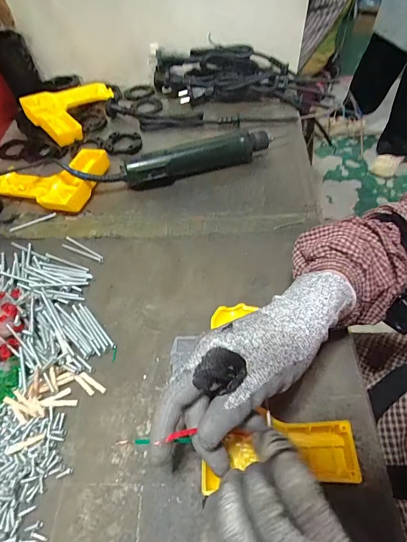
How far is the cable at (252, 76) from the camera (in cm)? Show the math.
Edge pixels: (154, 74), (330, 77)
Real span ≈ 32.0 cm
Span in pixels = √((330 − 154)² + (77 − 74)²) = 176 px
Focal length ≈ 340 px
Distance from the camera = focal length × real span / span in pixels = 340 × 32.0 / 176 = 61.8 cm
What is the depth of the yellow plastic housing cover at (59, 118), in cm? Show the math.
Edge pixels: (22, 110), (114, 94)
Real span ≈ 16.4 cm
Span in pixels = √((114 − 22)² + (110 − 94)²) = 93 px
Distance from the camera = focal length × real span / span in pixels = 340 × 16.4 / 93 = 60.0 cm
